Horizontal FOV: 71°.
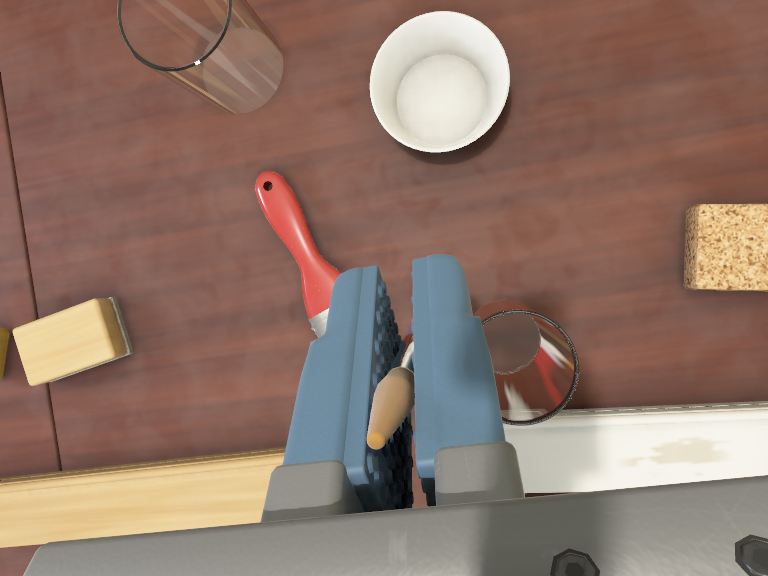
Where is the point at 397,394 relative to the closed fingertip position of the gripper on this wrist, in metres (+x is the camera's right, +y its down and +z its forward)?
(-0.005, 0.008, -0.045)

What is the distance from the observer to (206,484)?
469 millimetres

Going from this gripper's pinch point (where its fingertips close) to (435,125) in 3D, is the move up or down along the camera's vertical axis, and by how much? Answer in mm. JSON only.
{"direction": "up", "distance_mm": 142}

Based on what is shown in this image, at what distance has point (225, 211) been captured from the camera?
481 mm

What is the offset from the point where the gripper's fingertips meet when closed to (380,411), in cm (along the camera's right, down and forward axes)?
(-0.7, 1.0, -5.2)

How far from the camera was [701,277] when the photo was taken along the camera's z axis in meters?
0.393

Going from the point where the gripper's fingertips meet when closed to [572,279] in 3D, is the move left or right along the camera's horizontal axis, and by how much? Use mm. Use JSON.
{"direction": "right", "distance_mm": 145}

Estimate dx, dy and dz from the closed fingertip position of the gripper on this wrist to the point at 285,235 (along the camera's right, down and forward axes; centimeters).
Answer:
(-9.0, -5.3, 32.7)

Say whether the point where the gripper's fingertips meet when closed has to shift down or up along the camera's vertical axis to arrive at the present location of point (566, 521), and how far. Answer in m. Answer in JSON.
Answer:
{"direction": "down", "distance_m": 0.017}

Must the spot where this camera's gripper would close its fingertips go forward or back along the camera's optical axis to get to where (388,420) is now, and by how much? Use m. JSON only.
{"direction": "back", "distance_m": 0.054}

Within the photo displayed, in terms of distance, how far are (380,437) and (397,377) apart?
0.020m

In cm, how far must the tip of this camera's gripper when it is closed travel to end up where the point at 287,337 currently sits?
35.7

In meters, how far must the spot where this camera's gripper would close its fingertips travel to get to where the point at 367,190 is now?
0.342

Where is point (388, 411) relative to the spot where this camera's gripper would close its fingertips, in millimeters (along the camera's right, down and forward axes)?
(-6, 10, -52)

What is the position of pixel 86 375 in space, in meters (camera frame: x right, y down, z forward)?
(-0.278, 0.082, 0.507)

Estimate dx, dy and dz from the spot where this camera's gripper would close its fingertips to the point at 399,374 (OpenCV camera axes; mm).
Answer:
(-4, 7, -36)

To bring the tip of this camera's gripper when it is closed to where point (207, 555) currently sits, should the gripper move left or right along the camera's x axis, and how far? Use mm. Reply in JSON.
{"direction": "left", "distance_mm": 28}

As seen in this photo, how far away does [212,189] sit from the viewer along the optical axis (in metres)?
0.482
